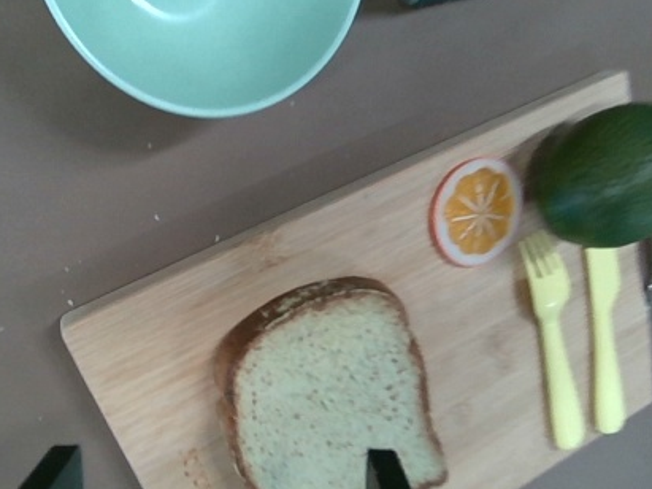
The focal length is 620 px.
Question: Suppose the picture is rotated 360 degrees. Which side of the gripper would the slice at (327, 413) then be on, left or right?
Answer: right

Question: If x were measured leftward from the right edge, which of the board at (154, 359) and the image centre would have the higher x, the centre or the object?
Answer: the object

